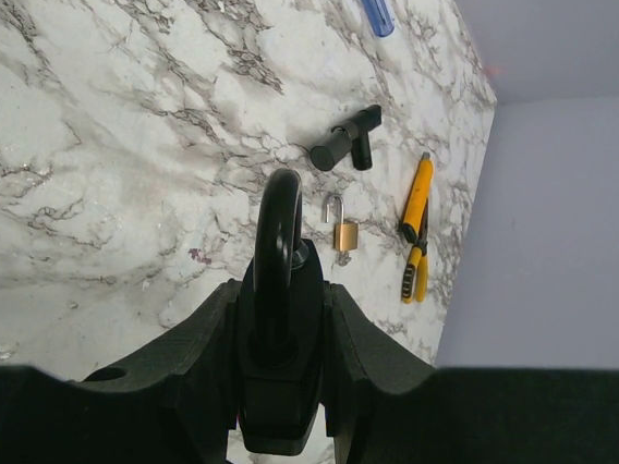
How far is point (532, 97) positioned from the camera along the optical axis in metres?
0.853

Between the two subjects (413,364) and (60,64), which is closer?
(413,364)

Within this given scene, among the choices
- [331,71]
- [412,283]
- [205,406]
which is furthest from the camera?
[412,283]

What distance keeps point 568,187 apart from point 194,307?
721mm

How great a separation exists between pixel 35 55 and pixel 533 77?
82.4 centimetres

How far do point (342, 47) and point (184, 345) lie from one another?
43.8cm

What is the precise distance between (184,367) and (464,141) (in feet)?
2.548

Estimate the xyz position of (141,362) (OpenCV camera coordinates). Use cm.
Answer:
(-3.1, 2.4, 7.7)

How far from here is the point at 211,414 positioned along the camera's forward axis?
3.21 inches

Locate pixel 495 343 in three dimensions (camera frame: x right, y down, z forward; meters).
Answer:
(0.331, 0.199, 0.761)

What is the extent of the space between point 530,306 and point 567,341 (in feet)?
0.256

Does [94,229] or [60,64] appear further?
[94,229]

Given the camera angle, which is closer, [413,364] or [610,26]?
[413,364]

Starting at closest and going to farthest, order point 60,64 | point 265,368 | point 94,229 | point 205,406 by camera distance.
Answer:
1. point 205,406
2. point 265,368
3. point 60,64
4. point 94,229

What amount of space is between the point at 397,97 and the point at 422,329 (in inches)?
15.07

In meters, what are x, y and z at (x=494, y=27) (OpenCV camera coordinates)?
(0.306, -0.338, 0.709)

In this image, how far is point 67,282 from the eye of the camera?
0.269 meters

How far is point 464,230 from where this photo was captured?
0.818 m

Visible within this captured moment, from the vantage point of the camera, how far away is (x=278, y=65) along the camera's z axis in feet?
1.282

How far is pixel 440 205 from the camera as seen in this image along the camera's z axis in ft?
2.342

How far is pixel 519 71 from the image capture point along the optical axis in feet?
2.608

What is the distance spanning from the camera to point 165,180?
12.42 inches

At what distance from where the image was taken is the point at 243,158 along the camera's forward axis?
0.371 m
